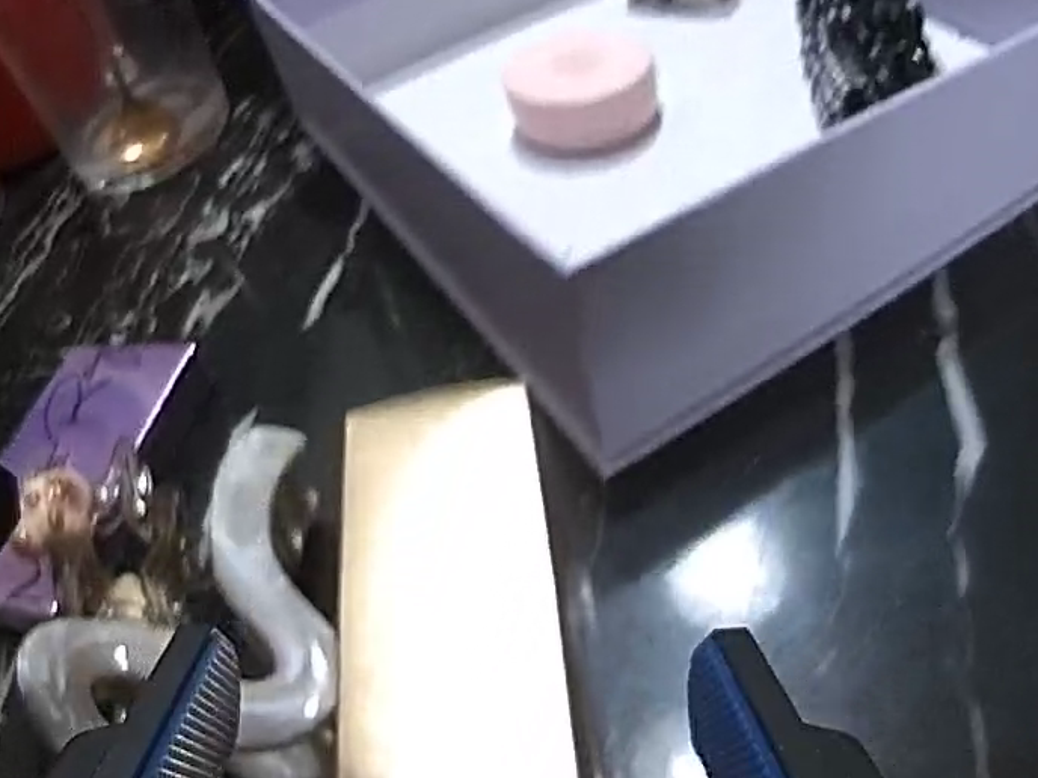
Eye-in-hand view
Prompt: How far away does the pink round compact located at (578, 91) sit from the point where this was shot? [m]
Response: Depth: 0.277 meters.

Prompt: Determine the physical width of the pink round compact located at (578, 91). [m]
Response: It's about 0.047 meters across.

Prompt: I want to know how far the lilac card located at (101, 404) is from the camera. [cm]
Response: 24.7 centimeters.

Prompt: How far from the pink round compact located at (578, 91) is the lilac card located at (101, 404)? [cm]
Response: Close to 17.1 centimeters.

